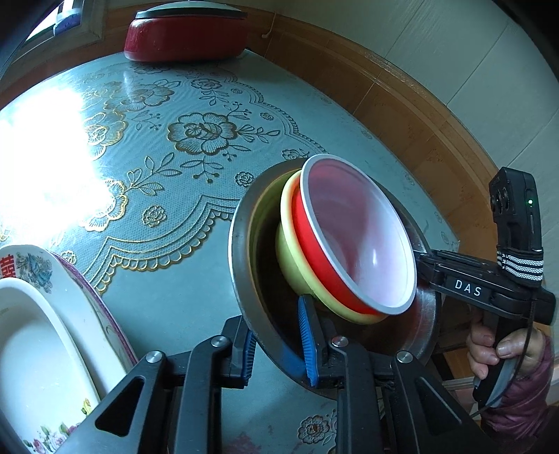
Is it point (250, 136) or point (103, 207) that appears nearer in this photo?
point (103, 207)

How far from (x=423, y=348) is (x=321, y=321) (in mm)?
118

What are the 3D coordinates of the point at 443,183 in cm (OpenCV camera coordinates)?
(83.6, -29.5, 81.7)

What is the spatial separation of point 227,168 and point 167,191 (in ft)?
0.215

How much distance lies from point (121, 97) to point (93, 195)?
0.701 feet

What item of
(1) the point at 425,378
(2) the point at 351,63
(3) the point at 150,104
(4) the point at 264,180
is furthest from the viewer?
(2) the point at 351,63

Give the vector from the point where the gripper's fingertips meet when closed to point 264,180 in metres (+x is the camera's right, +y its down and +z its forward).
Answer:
(-0.008, -0.075, 0.005)

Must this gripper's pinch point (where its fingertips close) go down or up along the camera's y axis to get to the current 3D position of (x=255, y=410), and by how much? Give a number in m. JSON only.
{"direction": "down", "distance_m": 0.090}

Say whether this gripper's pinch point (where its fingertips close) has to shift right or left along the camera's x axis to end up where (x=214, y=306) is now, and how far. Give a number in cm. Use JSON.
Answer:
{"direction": "left", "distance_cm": 4.3}

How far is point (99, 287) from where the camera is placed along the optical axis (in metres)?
0.115

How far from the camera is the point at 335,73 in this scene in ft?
3.158

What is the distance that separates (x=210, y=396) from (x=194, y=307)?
0.095 meters

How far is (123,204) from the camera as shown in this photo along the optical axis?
0.494ft

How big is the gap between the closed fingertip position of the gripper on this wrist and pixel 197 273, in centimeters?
6.2

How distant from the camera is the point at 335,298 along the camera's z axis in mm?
106

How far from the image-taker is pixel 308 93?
39.6cm

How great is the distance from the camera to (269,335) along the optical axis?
0.294 feet

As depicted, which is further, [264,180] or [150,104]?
[150,104]

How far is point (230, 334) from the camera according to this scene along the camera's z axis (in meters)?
0.084

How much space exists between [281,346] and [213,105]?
1.020ft

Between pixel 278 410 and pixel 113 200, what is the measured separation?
0.726 ft

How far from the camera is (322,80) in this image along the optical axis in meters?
1.056

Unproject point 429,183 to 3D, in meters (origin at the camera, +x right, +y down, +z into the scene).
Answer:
(0.789, -0.305, 0.886)

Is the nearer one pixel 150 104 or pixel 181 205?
pixel 181 205

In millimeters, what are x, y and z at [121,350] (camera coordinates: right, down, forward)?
(-75, 52, 74)

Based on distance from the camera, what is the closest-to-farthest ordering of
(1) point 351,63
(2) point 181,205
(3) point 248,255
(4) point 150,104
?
(3) point 248,255
(2) point 181,205
(4) point 150,104
(1) point 351,63

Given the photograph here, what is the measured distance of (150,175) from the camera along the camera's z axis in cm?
17.3
